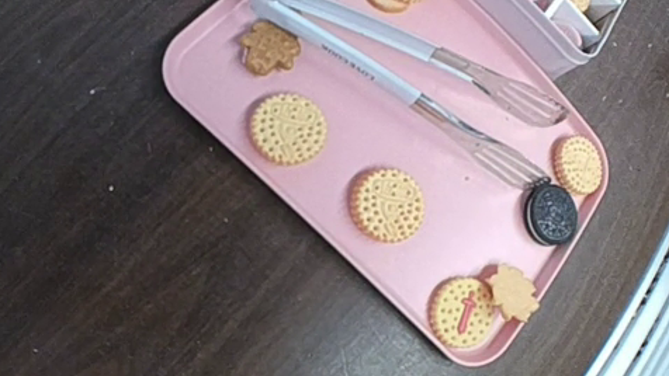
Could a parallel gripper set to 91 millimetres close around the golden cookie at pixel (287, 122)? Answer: yep
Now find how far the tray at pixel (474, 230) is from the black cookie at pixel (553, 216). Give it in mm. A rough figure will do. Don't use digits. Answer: sixty-six millimetres
